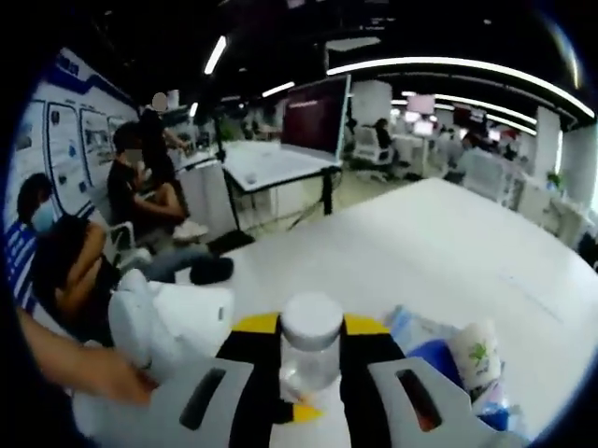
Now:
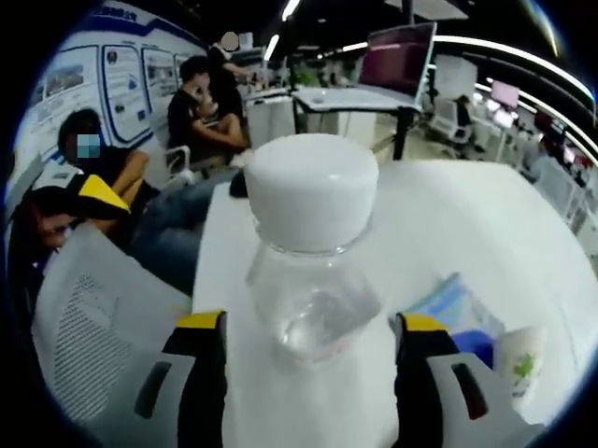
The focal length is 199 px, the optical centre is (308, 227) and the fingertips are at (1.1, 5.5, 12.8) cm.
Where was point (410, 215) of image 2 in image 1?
[350, 267]
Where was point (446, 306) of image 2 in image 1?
[397, 332]
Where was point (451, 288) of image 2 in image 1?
[398, 318]
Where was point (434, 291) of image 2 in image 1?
[384, 321]
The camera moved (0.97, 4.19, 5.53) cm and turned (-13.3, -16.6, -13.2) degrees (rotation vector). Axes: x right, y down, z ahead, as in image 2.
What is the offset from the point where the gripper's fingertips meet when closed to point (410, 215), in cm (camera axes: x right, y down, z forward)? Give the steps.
Match in image 1: (350, 267)
Lens distortion: too large to triangulate
Estimated depth ≈ 29.2 cm
Right of the camera ≈ 16.5 cm
Down from the camera ≈ -2.0 cm
Offset = (right, down, depth) - fingertips = (16.5, -2.0, 29.2) - (1.1, 5.5, 12.8) = (15.4, -7.5, 16.4) cm
Would closing now pinch that exact spot? no
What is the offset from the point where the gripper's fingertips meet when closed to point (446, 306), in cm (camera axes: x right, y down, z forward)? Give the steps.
Match in image 1: (397, 332)
Lens distortion: too large to triangulate
Estimated depth ≈ 16.3 cm
Right of the camera ≈ 14.8 cm
Down from the camera ≈ 8.5 cm
Offset = (right, down, depth) - fingertips = (14.8, 8.5, 16.3) - (1.1, 5.5, 12.8) = (13.7, 3.0, 3.5) cm
Would closing now pinch that exact spot? no
